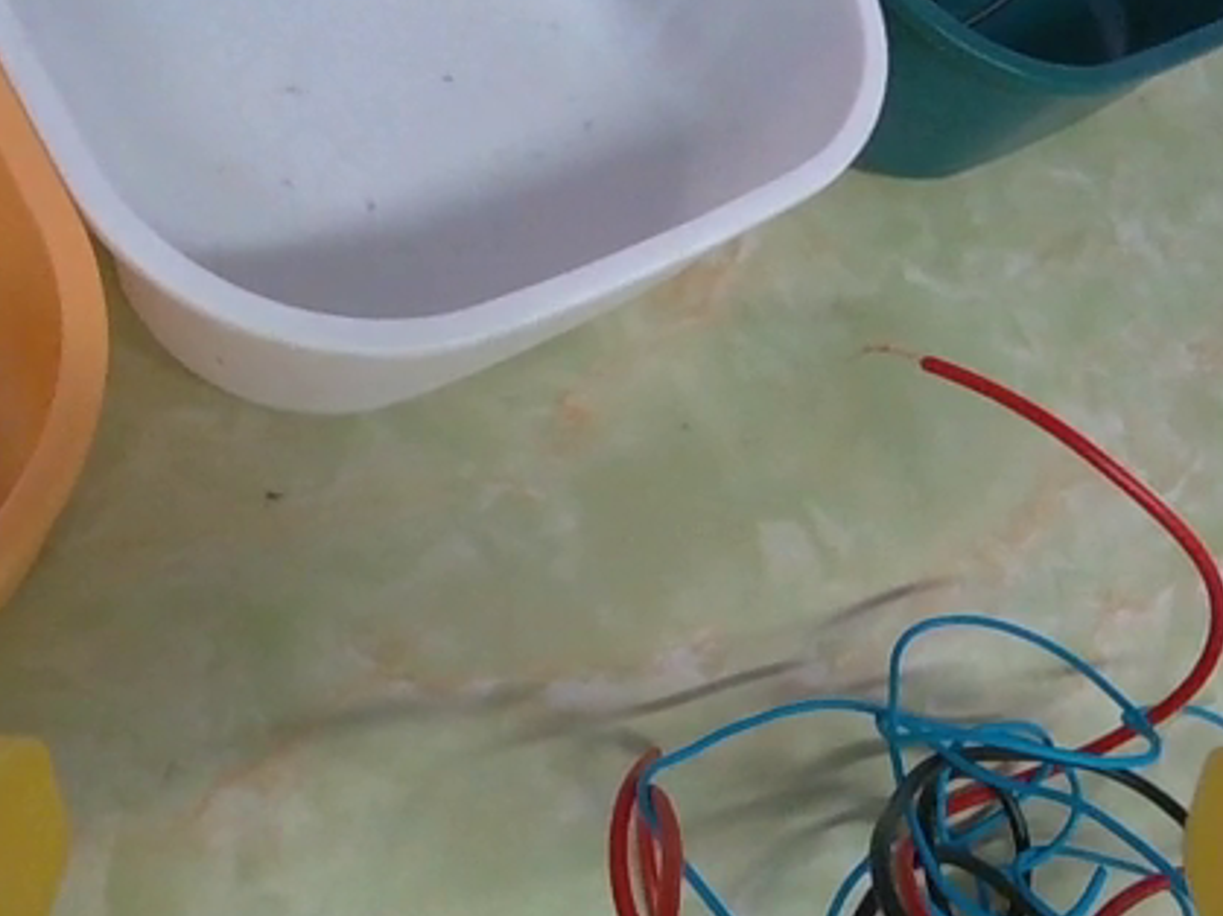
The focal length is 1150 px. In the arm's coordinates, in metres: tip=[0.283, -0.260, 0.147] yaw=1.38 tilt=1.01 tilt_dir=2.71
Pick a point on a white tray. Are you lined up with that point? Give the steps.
White tray: pixel (418, 7)
Spot straight below the gripper: (370, 832)
Error right in the picture ≈ -0.009 m, ignoring height (the point only appears right of the landing spot because of the viewpoint)
Error up in the picture ≈ 0.184 m
Picture right, in the arm's axes = (cos(yaw), sin(yaw)) = (cos(1.38), sin(1.38)) = (0.190, 0.982)
Picture up, in the arm's axes = (-sin(yaw), cos(yaw)) = (-0.982, 0.190)
Move = error right × picture right + error up × picture up = -0.009 × (0.190, 0.982) + 0.184 × (-0.982, 0.190) = (-0.182, 0.026) m
New position = tip + move = (0.283, -0.260) + (-0.182, 0.026) = (0.101, -0.234) m
Length of the move = √((-0.182)² + 0.026²) = 0.184 m
Lined up (within 0.02 m)? 0.184 ≥ 0.02, so no
